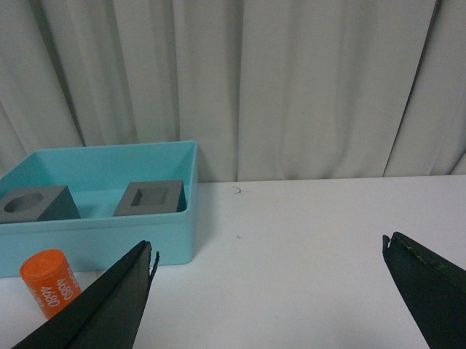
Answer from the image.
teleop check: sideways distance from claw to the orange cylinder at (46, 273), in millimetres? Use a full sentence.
With respect to the gripper tips, the lateral displacement of the orange cylinder at (46, 273) is 216 mm left.
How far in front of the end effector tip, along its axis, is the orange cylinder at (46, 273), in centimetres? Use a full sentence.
The approach-axis offset between the TCP and the orange cylinder at (46, 273) is 14.6 cm.
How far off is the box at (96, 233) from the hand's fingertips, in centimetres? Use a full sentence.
The gap from the gripper tips to the box at (96, 233) is around 33.8 cm.
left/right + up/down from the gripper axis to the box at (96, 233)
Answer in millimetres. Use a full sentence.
The sideways and vertical offset from the gripper's axis to the box at (96, 233) is 188 mm left and 182 mm down.
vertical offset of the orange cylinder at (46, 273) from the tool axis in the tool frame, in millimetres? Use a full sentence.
The TCP, moving up or down in the gripper's frame to center on the orange cylinder at (46, 273), needs to go 180 mm down.
